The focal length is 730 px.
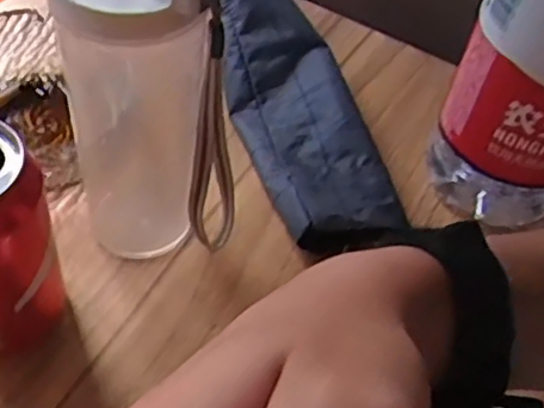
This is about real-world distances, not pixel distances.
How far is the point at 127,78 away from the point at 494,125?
0.664 feet

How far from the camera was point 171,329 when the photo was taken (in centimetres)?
38.4

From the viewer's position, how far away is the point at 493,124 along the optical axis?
1.288ft

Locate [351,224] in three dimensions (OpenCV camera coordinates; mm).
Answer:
(44, 11, 409)

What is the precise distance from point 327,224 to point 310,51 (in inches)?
5.60

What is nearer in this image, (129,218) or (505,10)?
(505,10)

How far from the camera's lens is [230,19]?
500mm

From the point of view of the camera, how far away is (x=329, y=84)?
18.80 inches

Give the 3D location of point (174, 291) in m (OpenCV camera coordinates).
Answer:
(-0.053, 0.048, 0.396)

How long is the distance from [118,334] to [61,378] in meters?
0.036

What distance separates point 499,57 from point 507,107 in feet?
0.089

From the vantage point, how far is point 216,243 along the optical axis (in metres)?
0.398

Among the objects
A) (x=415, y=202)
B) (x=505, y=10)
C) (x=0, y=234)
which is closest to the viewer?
(x=0, y=234)

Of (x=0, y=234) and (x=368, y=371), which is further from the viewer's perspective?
(x=0, y=234)

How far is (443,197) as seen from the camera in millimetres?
457

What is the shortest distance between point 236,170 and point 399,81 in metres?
0.142

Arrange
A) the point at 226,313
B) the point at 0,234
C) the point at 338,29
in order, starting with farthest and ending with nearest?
the point at 338,29, the point at 226,313, the point at 0,234

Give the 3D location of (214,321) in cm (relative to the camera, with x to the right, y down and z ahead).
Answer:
(-3.1, 6.3, 39.0)

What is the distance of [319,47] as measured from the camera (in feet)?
1.629

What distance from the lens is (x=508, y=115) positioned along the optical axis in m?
0.381

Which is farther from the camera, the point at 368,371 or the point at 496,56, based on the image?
the point at 496,56

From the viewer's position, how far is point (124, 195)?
16.97 inches

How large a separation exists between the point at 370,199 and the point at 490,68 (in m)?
0.102
